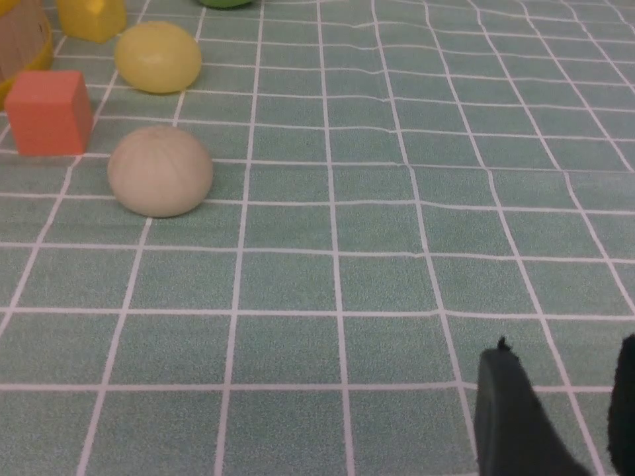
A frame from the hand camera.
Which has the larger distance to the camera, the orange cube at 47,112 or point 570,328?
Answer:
orange cube at 47,112
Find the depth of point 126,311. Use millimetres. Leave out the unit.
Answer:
271
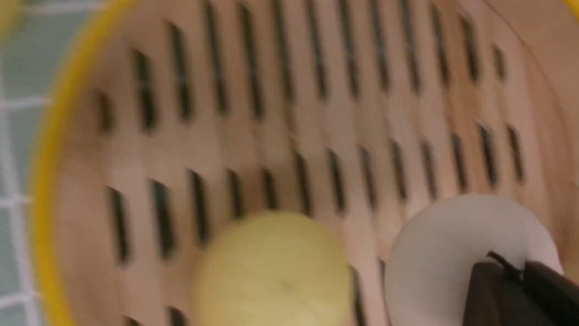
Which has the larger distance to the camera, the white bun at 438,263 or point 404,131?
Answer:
point 404,131
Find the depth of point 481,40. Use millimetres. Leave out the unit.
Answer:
228
